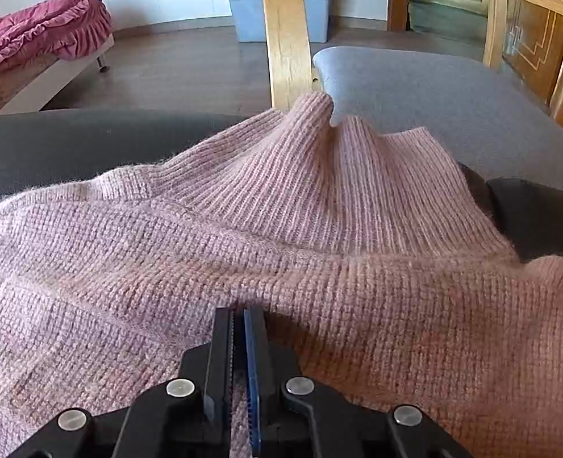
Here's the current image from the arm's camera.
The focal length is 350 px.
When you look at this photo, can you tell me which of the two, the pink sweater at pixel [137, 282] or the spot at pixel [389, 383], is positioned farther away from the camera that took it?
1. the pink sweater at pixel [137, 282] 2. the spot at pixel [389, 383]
1
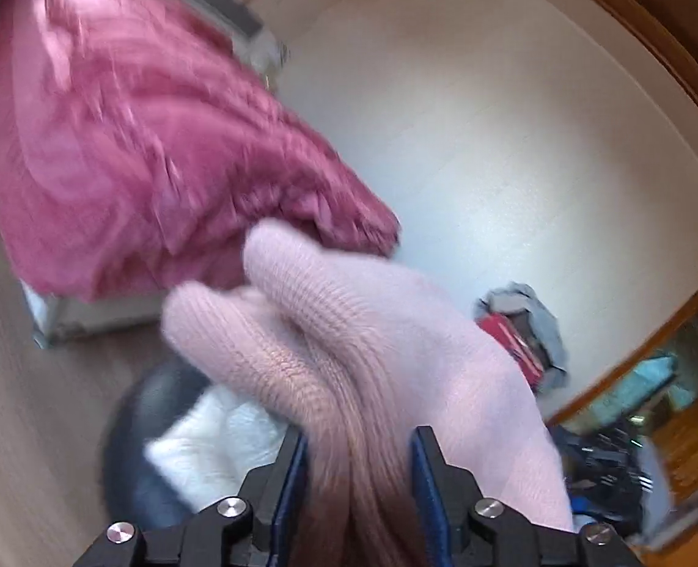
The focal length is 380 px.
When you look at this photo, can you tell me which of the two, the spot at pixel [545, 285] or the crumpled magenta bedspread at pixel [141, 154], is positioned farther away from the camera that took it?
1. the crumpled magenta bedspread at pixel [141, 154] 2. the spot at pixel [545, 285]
2
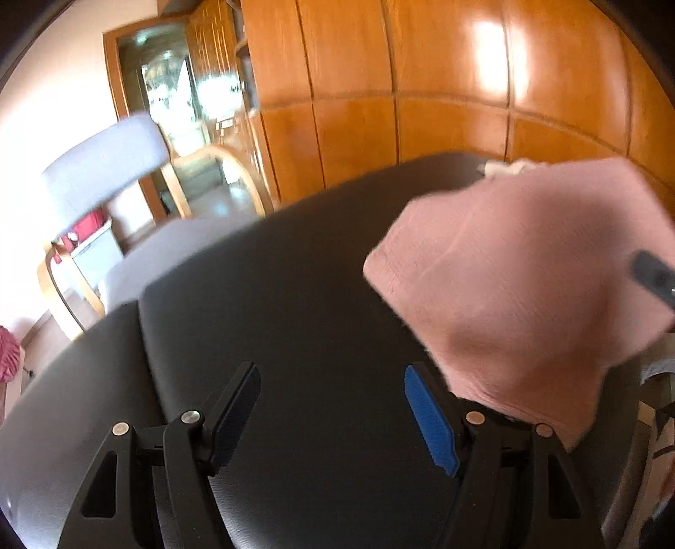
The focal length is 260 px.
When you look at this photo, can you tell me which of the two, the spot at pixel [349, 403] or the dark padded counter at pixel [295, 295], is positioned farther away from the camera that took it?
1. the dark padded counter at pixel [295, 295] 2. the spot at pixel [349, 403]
1
